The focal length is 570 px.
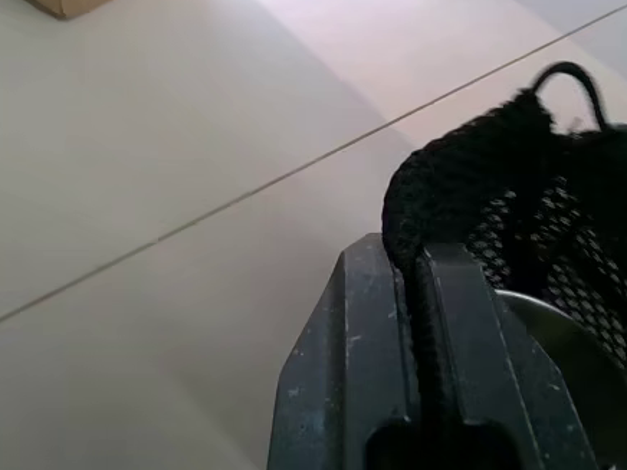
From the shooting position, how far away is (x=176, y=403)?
17.9cm

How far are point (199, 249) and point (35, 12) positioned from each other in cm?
16.7

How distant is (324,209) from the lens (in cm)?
24.6

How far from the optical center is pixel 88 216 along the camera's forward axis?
216mm

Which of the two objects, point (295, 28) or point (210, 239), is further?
point (295, 28)

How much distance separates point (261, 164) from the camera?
25.4 cm

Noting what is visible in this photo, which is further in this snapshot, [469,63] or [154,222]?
[469,63]

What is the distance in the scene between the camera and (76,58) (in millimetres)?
272

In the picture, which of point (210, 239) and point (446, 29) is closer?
point (210, 239)

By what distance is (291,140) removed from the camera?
0.882 feet

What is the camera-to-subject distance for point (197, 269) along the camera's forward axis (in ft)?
0.696

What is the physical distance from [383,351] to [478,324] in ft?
0.040

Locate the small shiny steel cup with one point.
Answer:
(574,362)

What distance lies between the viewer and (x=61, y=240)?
0.679 feet

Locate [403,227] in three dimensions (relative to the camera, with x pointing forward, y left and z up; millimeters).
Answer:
(83, -13, 1)

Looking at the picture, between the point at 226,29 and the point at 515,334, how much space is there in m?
0.288

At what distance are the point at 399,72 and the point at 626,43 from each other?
0.676ft

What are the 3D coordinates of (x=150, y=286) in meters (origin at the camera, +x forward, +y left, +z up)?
(0.203, 0.057, -0.018)
